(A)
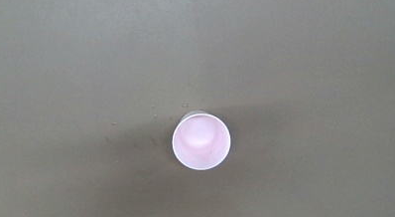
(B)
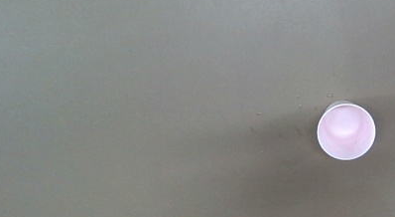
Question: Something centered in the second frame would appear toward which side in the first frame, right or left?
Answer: left

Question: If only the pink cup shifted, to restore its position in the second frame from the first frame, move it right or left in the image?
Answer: right

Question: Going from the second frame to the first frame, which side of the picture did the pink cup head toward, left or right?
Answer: left

